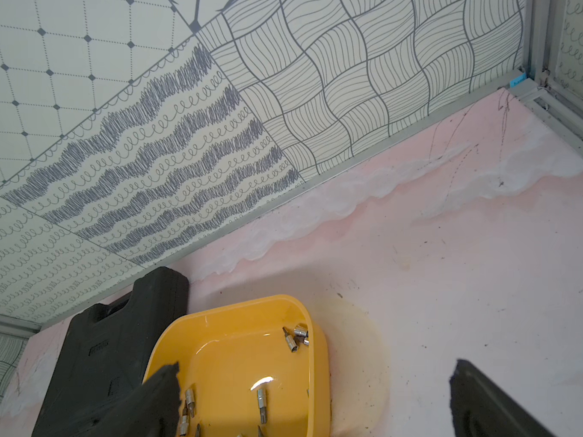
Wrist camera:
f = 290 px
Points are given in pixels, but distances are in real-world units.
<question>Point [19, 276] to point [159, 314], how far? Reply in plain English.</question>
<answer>Measured point to point, point [19, 276] and point [159, 314] are 411mm apart.</answer>
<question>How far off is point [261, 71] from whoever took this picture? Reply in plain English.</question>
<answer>The image puts point [261, 71] at a depth of 381mm.</answer>
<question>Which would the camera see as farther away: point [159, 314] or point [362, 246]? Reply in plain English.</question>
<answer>Of point [159, 314] and point [362, 246], the one sitting further away is point [159, 314].</answer>
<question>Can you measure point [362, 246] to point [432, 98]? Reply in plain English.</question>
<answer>The real-world distance between point [362, 246] and point [432, 98] is approximately 251mm.</answer>
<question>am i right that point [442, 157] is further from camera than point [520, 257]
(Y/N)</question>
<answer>Y.</answer>
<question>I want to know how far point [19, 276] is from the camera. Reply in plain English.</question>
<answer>Point [19, 276] is at a depth of 638mm.</answer>
